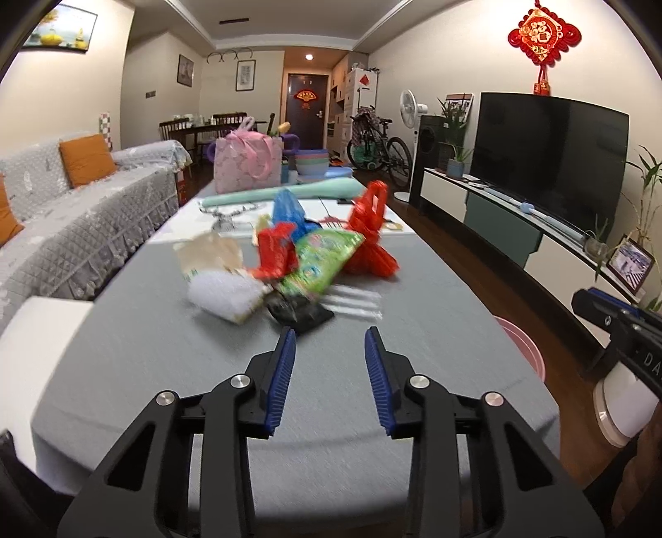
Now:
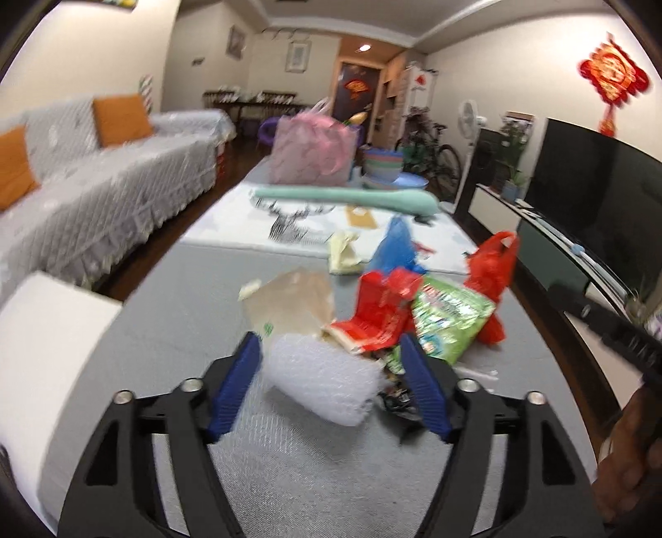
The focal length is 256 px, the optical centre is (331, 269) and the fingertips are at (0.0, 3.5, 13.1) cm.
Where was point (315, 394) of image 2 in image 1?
[216, 301]
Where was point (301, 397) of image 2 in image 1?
[208, 305]
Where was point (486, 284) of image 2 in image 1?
[358, 223]
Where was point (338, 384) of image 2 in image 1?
[232, 293]
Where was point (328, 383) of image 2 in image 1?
[225, 293]
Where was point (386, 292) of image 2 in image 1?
[272, 238]
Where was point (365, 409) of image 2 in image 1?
[249, 306]
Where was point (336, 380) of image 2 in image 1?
[230, 291]
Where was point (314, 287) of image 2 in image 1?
[226, 246]
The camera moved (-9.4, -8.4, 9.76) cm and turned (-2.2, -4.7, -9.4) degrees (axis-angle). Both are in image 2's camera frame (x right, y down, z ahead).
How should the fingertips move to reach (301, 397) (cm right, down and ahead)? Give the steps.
In image 1: (208, 305)
Lens distortion: too large to triangulate
Depth by eye ≈ 16.7 cm
Right of the camera ≈ -2.2 cm
Down from the camera ≈ 9.2 cm
Offset = (right, down, depth) - fingertips = (-2.2, 9.2, 16.7) - (0.0, 3.5, 13.1) = (-2.2, 5.7, 3.6) cm
Would closing now pinch that exact spot? no
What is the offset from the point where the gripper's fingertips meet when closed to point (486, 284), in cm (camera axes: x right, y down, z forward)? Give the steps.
In image 1: (358, 223)
Lens distortion: too large to triangulate
Depth by eye ≈ 24.3 cm
Right of the camera ≈ 17.1 cm
Down from the camera ≈ 1.6 cm
Offset = (right, down, depth) - fingertips = (17.1, 1.6, 24.3) - (0.0, 3.5, 13.1) = (17.1, -1.9, 11.2) cm
Would closing now pinch that exact spot? no
